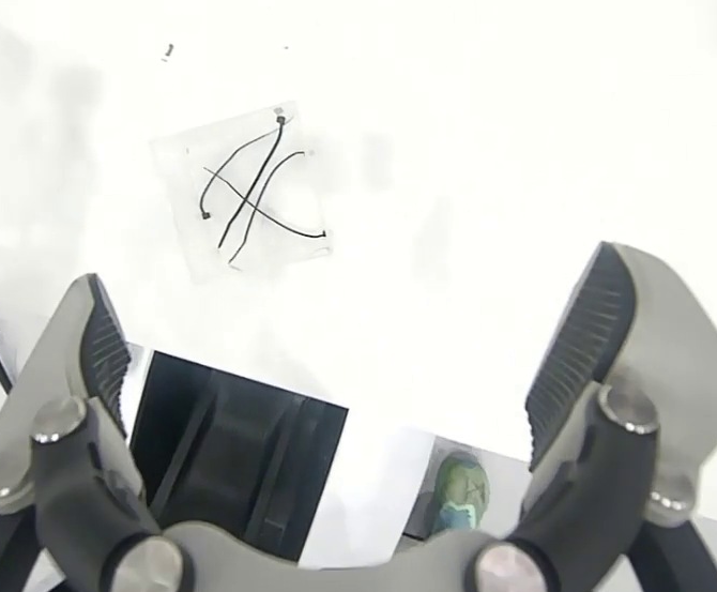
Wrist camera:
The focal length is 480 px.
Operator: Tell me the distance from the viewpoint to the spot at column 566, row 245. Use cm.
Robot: About 31.2 centimetres.
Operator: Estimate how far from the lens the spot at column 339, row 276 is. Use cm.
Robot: About 32.9 centimetres.
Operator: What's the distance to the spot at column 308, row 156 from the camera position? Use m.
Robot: About 0.305 metres.
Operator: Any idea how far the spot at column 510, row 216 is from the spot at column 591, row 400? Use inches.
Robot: About 9.6 inches.
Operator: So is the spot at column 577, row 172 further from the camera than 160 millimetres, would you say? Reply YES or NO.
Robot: YES.
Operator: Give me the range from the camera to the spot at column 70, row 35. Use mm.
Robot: About 288 millimetres.
